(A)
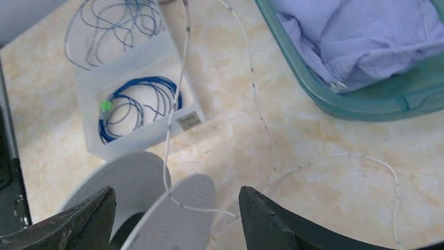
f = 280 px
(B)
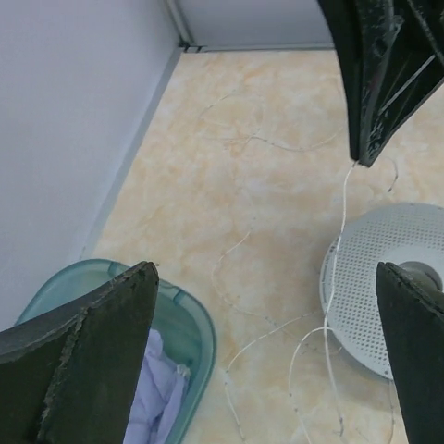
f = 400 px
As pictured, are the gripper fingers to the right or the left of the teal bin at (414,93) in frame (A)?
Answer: left
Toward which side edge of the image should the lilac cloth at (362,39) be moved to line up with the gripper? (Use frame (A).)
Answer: left
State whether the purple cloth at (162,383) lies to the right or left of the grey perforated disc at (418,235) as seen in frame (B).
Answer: left
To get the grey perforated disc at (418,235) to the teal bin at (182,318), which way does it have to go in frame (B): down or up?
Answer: down
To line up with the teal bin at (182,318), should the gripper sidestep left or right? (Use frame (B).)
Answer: left
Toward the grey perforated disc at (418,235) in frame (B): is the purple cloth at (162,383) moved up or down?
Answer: up
